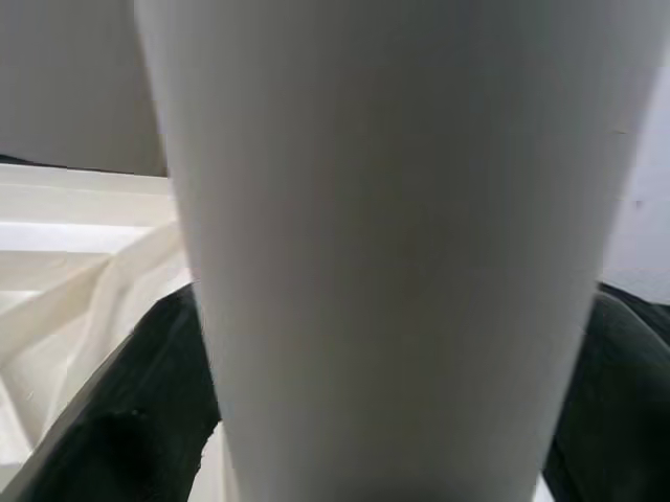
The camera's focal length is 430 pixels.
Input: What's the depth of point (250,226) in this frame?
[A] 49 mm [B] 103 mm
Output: A
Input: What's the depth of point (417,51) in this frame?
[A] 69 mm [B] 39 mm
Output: B
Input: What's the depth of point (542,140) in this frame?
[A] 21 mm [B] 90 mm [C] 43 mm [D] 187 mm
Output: C
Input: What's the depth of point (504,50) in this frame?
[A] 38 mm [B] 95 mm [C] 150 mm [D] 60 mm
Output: A
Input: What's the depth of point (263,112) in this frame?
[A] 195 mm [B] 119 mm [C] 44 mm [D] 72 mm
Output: C
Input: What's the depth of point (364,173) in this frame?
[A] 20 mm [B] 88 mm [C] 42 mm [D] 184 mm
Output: C
